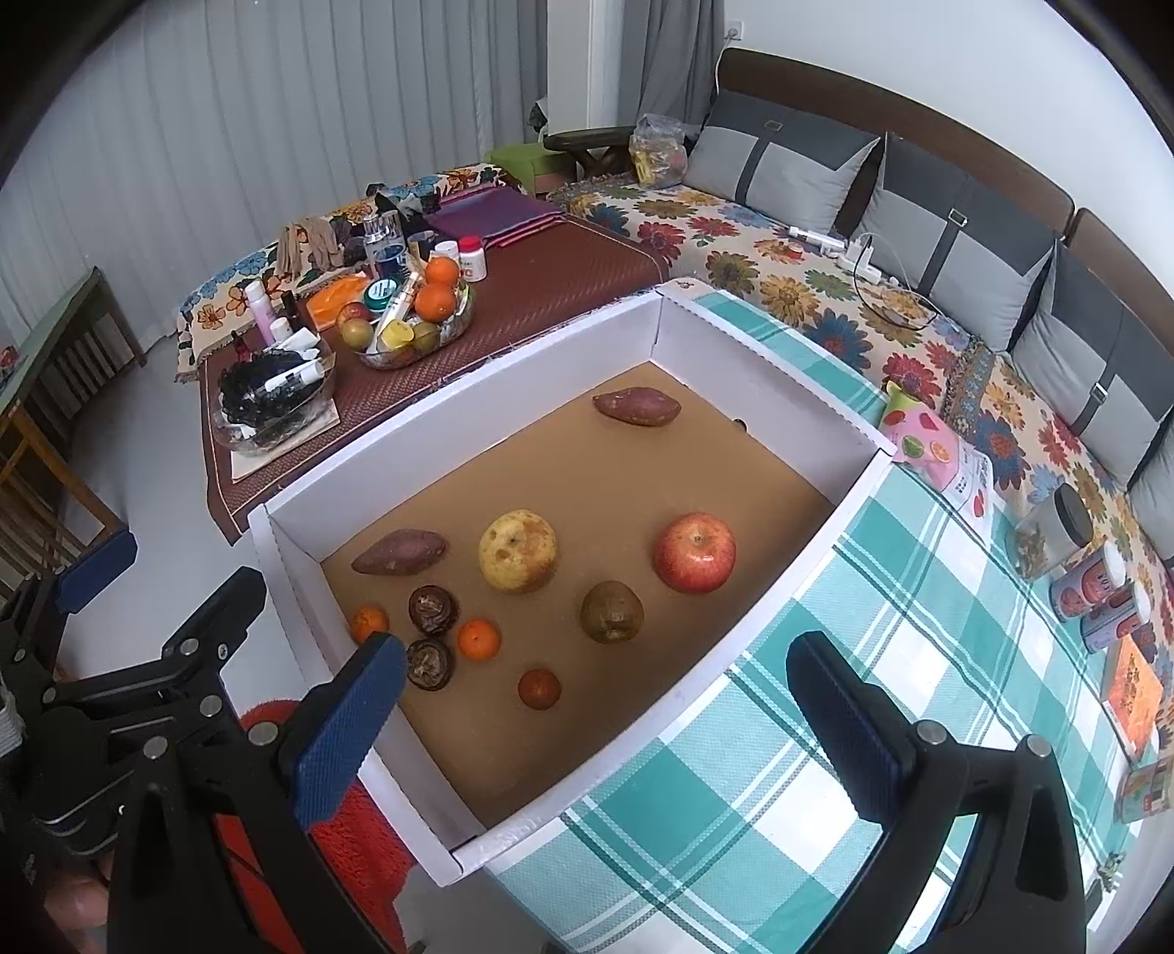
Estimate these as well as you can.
Question: Which direction, right or left, would a robot push the yellow apple at pixel (519, 548) to get it to the white cardboard box at pixel (841, 455)?
Answer: Right

Question: Left or right: which way does the sweet potato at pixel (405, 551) travel to reach the white cardboard box at pixel (841, 455) in this shot?
Answer: Right

Question: Which horizontal direction in the frame leads the sweet potato to the red apple at pixel (695, 555)?
Answer: Right

Question: Is the red apple at pixel (695, 555) under 10 centimeters across?
Answer: Yes

